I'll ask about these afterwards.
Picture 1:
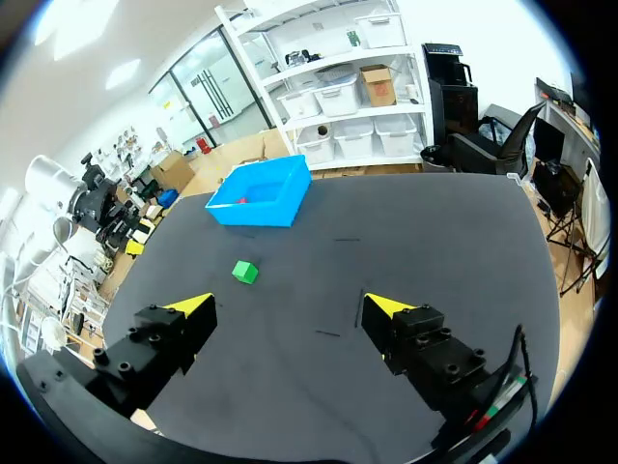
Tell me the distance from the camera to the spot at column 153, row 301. 17in.
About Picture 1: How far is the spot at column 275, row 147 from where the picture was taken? That's 84in.
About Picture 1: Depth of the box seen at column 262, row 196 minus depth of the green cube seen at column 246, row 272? The box seen at column 262, row 196 sits 8in further back.
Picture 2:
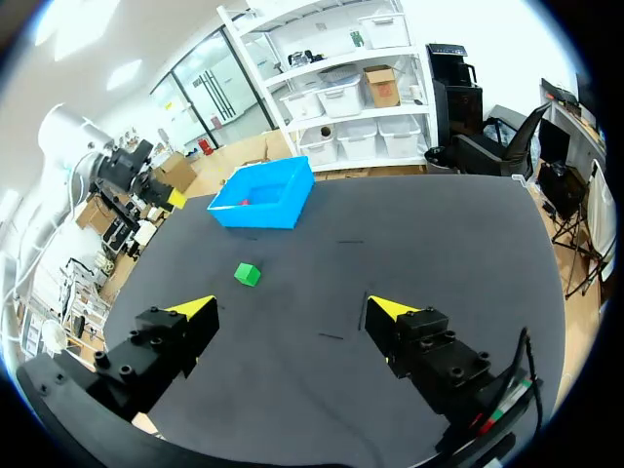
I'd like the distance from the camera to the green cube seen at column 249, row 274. About 13in from the camera.
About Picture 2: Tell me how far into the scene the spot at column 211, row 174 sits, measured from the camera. Maybe 111in.
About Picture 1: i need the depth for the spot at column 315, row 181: Close to 19in.
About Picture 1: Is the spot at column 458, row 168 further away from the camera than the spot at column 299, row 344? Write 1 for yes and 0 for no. 1
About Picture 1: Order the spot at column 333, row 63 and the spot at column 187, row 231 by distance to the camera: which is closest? The closer one is the spot at column 187, row 231.
